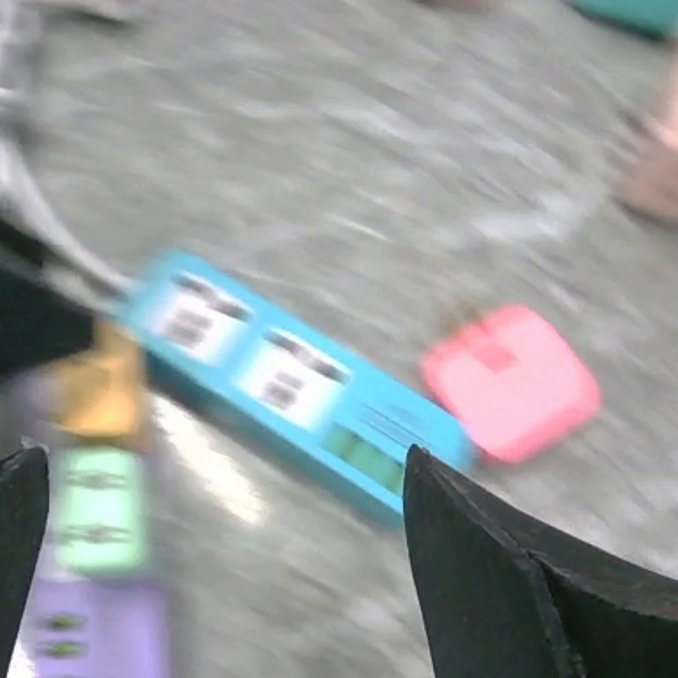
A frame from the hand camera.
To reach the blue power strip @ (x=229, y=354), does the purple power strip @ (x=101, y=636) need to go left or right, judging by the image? Right
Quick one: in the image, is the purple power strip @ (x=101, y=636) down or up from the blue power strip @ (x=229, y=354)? Down
